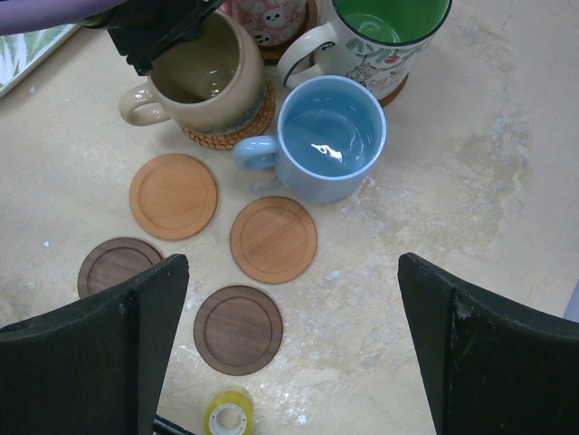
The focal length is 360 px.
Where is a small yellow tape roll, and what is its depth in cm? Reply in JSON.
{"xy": [230, 411], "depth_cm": 35.1}
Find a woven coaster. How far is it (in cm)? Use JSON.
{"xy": [222, 142], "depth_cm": 37.6}
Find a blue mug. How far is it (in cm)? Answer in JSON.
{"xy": [327, 145], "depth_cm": 37.7}
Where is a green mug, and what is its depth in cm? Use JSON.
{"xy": [366, 41], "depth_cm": 27.1}
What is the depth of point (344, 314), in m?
0.372
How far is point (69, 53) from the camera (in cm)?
37.9
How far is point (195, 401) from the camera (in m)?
0.356
